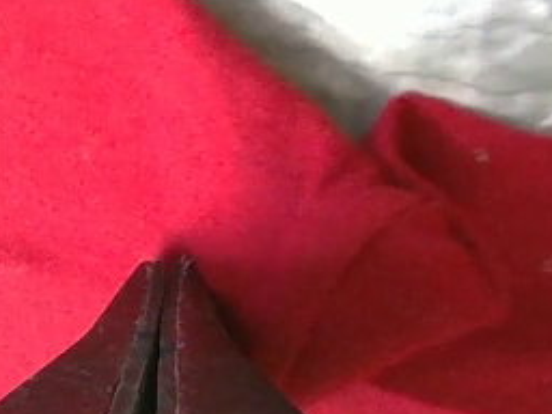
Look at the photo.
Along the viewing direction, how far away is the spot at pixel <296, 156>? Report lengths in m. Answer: Around 0.124 metres.
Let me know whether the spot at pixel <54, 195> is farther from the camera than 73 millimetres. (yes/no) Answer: yes
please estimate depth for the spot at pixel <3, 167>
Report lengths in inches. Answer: Estimated at 6.0 inches.
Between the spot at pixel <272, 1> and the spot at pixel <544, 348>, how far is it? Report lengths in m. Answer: Roughly 0.060 metres.
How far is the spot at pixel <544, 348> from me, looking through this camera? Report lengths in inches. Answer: Roughly 4.7 inches.
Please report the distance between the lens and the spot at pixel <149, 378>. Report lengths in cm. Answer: The camera is 9.5 centimetres from the spot at pixel <149, 378>.
